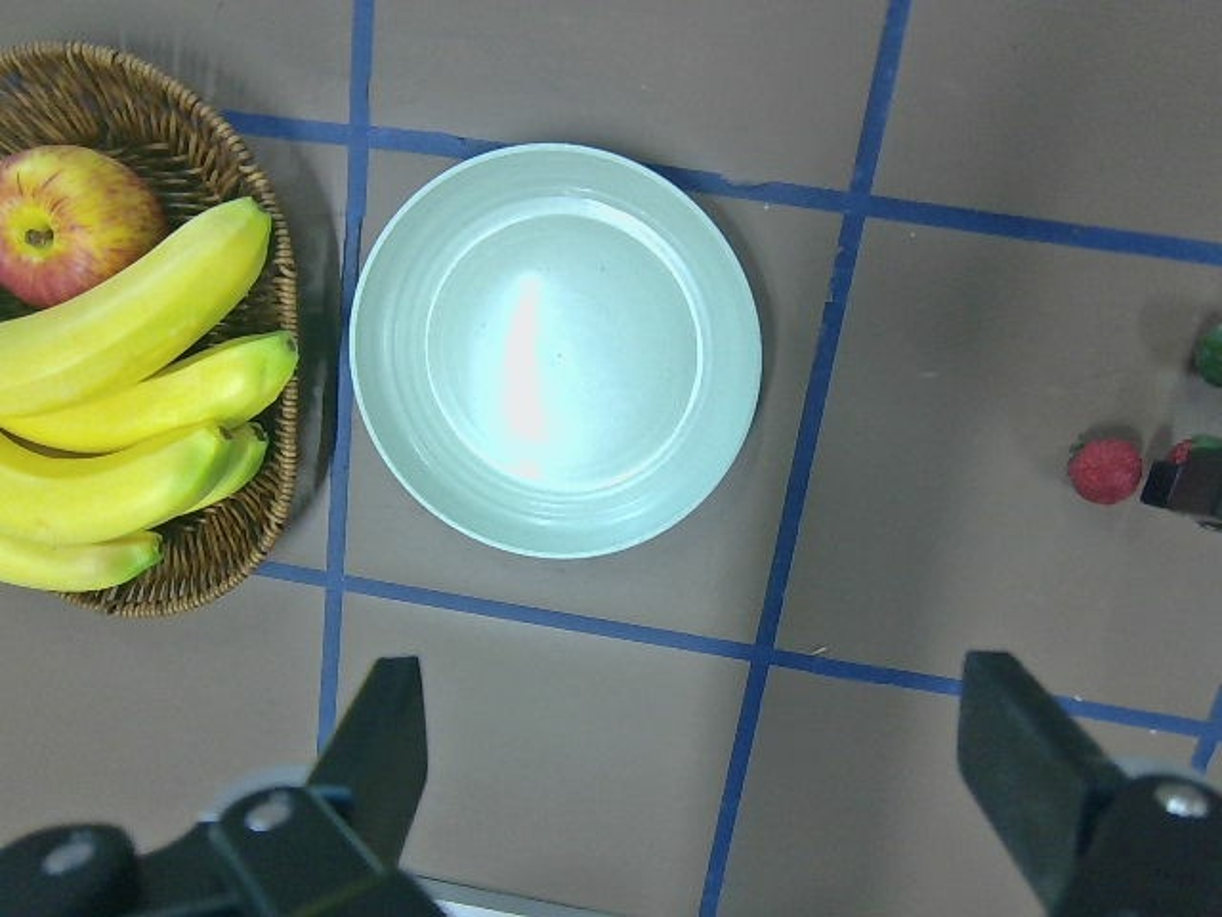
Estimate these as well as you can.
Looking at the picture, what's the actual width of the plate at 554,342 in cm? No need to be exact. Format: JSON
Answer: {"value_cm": 20}
